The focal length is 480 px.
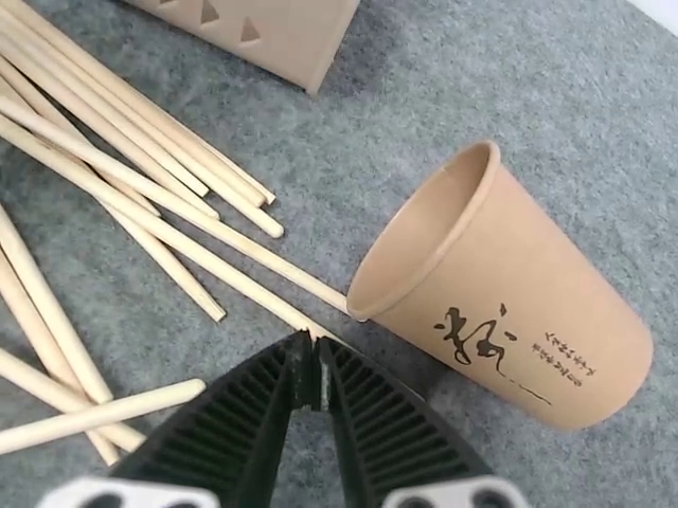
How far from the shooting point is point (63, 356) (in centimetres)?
13.4

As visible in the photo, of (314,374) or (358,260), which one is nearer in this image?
(314,374)

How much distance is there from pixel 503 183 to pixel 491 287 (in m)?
0.027

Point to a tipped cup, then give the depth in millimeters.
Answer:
(509, 287), 123 millimeters

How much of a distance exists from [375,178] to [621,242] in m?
0.108

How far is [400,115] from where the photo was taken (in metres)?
0.185

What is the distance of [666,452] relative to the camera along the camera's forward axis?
0.188 meters

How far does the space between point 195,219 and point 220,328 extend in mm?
35

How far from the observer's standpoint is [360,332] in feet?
0.529

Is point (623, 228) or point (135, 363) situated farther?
point (623, 228)

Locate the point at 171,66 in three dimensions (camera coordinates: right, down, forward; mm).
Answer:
(-56, -62, 165)

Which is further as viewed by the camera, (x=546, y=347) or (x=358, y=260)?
(x=358, y=260)

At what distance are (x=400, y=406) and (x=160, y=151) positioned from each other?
0.354 feet

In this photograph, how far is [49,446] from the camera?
0.433 feet

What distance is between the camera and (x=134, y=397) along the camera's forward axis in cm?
13.5

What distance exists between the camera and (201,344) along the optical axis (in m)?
0.150

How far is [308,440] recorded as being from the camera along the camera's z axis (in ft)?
0.501

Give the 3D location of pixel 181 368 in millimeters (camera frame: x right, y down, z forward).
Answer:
(-47, 36, 147)
